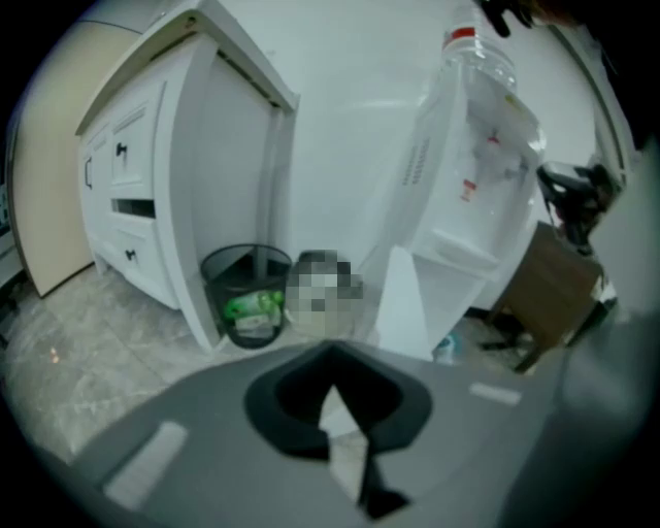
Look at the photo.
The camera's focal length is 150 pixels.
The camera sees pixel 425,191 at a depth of 26.7 cm.
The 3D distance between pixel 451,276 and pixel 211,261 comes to 65.8 cm.
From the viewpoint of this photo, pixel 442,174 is 22.7 cm away.
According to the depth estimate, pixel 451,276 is 36.7 cm from the camera.
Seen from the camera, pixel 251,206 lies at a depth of 48.6 cm.
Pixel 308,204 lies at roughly 57.2 cm from the camera.
